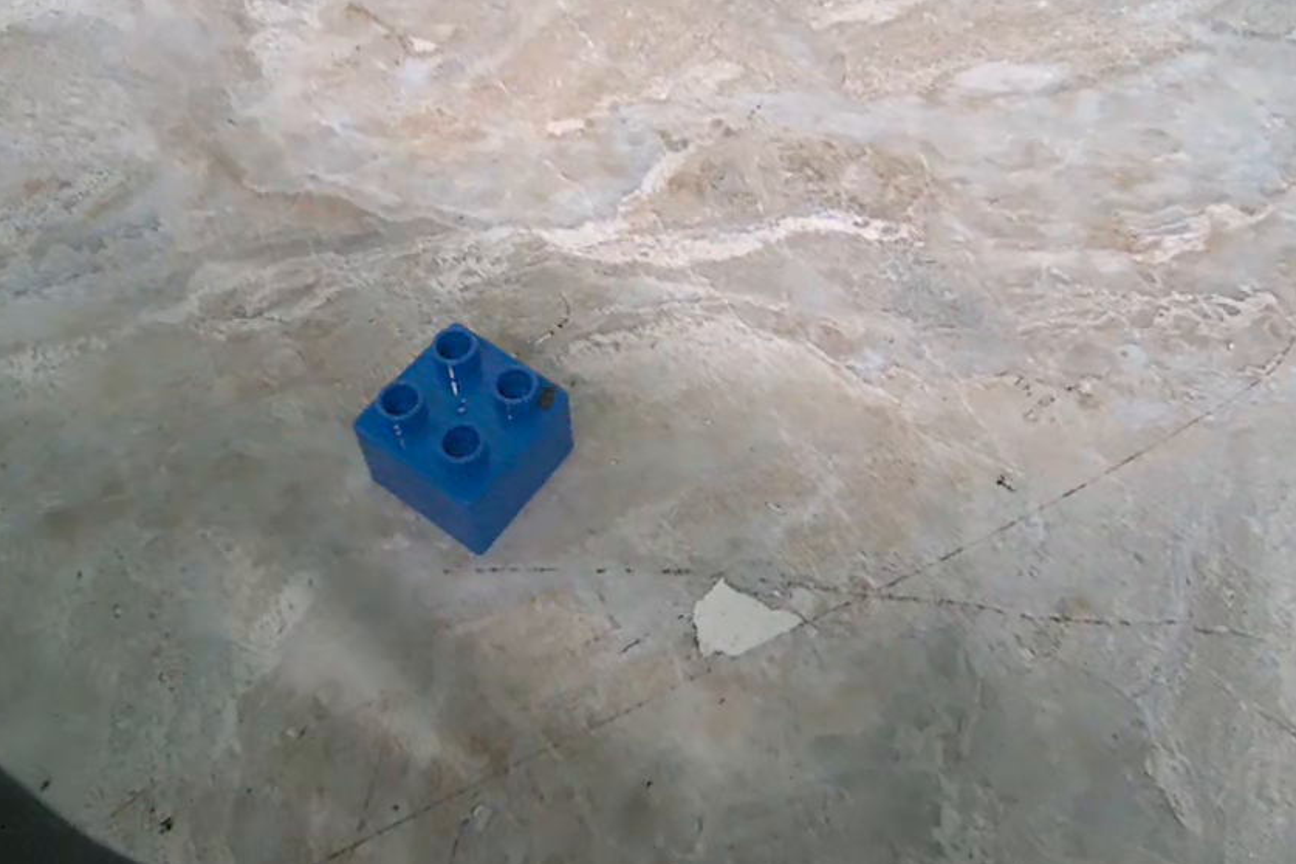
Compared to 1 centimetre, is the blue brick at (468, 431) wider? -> yes
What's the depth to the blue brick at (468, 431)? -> 20.9 centimetres
